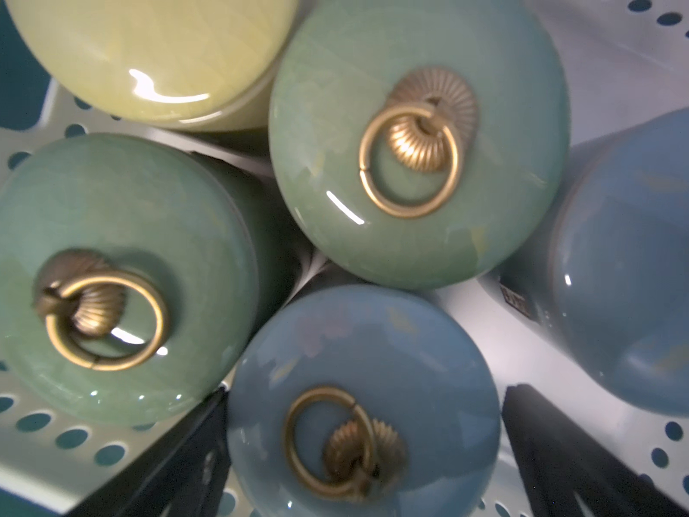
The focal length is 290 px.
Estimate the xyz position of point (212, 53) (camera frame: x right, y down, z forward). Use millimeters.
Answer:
(-33, -49, 75)

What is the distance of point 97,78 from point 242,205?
0.143 ft

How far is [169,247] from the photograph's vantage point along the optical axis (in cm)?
7.5

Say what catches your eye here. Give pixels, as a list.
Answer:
- ribbed brass ring [410, 160]

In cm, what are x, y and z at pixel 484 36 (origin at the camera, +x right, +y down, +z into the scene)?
(3.3, -4.9, 6.4)

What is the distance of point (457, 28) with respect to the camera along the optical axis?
0.214ft

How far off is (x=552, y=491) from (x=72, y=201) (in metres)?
0.14

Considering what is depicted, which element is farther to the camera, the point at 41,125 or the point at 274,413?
the point at 41,125

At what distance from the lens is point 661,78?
5.39 inches

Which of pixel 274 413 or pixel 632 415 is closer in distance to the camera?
pixel 274 413

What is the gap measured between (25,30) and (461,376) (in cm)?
13.5

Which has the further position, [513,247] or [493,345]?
[493,345]

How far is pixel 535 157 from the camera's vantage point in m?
0.07

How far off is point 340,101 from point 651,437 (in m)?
0.23

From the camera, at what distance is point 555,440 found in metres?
0.07

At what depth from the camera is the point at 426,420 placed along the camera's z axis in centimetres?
7.3

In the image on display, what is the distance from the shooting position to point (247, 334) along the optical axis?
0.09 metres

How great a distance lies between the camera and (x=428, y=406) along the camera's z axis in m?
0.07
